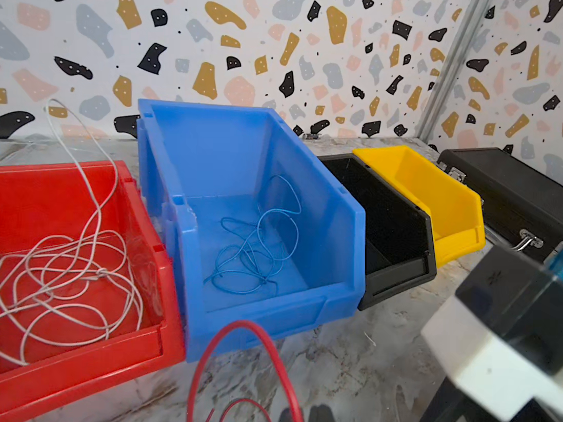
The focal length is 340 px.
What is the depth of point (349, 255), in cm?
29.8
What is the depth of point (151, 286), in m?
0.259
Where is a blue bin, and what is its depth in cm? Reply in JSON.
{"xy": [214, 153], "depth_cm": 40.1}
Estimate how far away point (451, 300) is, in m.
0.134
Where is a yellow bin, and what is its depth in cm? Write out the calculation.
Location: (450, 202)
Endpoints: (395, 146), (474, 251)
Size in the image = sqrt((474 - 395)^2 + (251 - 146)^2) = 131 px
Real size ≈ 18.4 cm
Depth = focal length * real size / size in the image = 340 * 18.4 / 131 = 47.8 cm
